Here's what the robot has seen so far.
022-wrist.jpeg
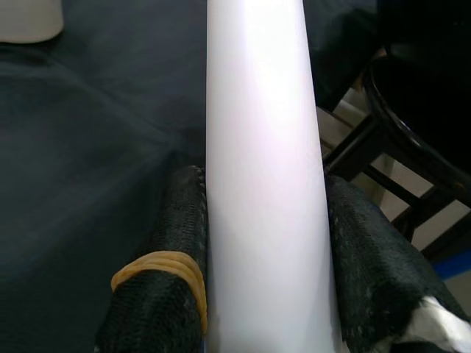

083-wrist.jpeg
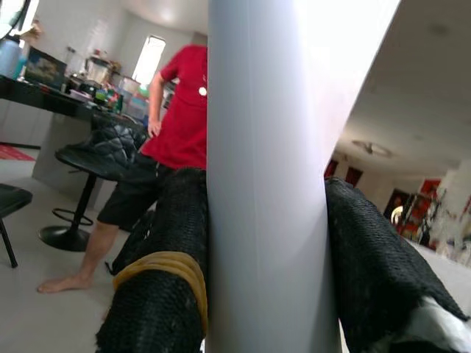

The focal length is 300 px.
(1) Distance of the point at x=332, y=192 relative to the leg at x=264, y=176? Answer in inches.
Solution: 0.8 inches
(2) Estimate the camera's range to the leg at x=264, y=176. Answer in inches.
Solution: 2.7 inches
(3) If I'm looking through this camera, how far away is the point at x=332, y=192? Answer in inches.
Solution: 3.0 inches
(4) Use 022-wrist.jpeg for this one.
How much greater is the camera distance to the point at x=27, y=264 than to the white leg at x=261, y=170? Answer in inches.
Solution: 1.4 inches
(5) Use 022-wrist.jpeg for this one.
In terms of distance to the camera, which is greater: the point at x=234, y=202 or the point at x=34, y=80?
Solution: the point at x=34, y=80
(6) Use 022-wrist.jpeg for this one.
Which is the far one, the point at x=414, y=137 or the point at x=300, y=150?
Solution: the point at x=414, y=137
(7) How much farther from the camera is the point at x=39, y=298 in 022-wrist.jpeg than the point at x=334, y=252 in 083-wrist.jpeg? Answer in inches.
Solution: 1.4 inches
